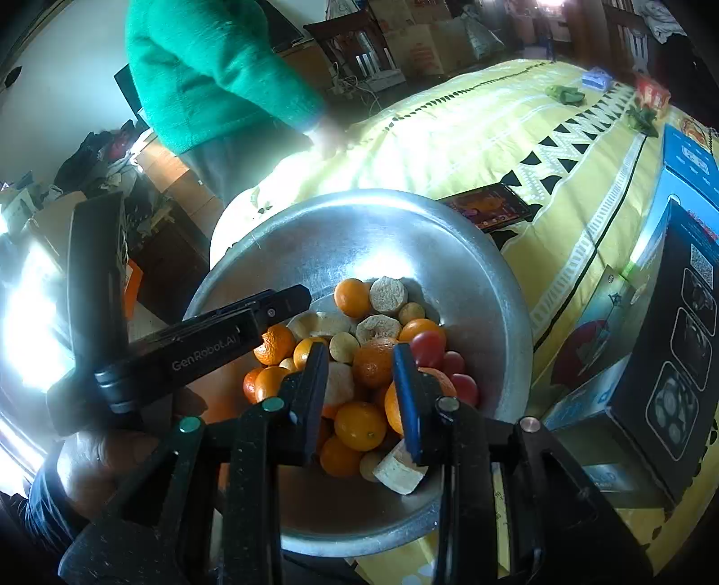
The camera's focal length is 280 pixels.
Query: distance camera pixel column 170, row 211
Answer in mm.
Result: 960mm.
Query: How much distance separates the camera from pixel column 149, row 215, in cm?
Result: 90.7cm.
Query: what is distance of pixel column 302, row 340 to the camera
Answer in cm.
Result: 23.9cm.
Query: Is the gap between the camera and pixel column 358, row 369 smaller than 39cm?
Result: Yes.
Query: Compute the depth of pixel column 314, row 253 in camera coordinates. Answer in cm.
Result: 28.1cm.
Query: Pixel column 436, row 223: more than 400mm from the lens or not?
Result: No.
